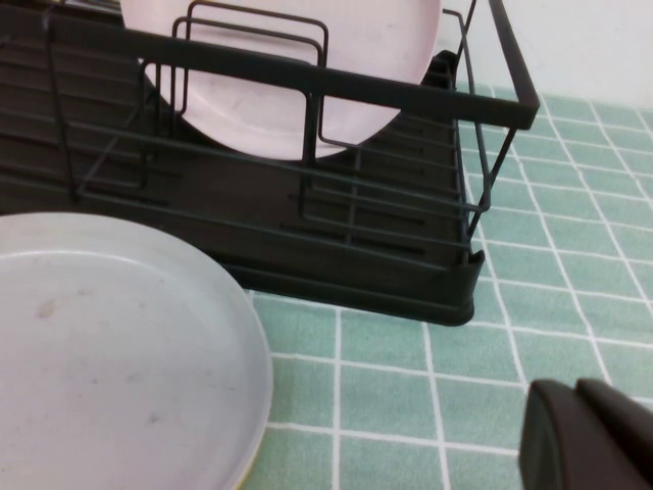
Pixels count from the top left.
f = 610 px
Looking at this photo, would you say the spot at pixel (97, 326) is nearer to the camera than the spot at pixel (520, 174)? Yes.
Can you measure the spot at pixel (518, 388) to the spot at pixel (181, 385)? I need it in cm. 15.1
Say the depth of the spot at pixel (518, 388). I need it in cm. 28.3
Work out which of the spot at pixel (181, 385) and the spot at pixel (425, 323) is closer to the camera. spot at pixel (181, 385)
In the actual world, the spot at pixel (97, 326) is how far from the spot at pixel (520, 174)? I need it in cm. 29.0
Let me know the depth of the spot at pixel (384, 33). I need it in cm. 35.1
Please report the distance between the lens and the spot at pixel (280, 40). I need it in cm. 36.0
